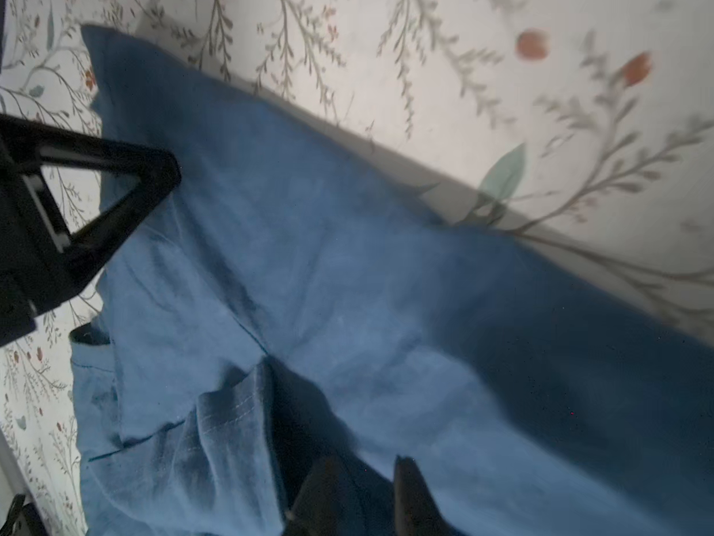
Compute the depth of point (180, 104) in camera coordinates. Around 185 mm.
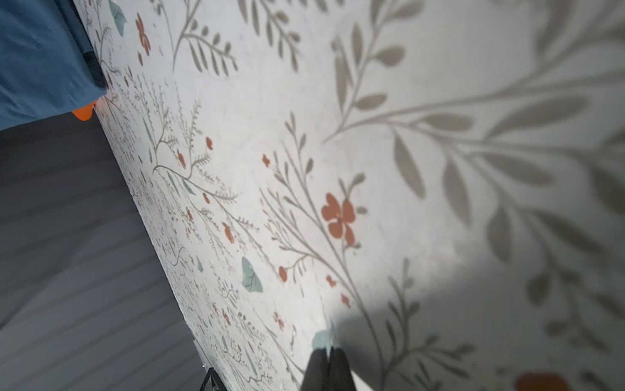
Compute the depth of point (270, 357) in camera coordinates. Around 175 mm.
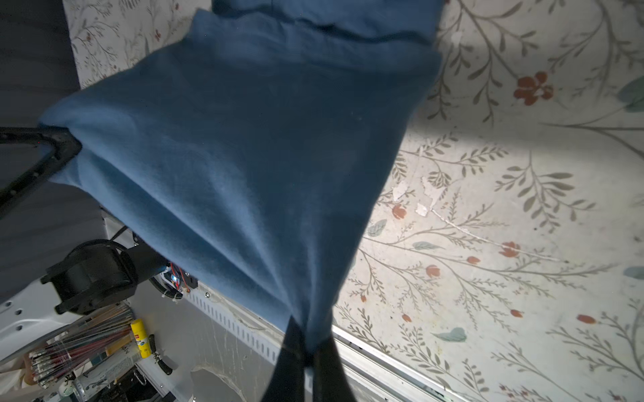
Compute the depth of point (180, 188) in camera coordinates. Around 120 mm.
